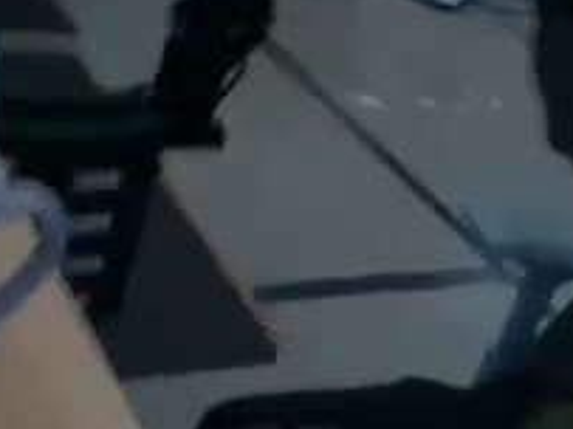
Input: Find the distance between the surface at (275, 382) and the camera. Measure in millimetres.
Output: about 1930 mm
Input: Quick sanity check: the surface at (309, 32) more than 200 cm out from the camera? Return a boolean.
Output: true
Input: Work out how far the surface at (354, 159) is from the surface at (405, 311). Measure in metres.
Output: about 0.817 m
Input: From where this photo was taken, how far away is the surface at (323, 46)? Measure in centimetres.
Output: about 377.5 cm
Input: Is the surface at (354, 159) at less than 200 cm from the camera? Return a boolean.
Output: false
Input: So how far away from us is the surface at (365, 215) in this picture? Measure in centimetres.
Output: about 269.8 cm
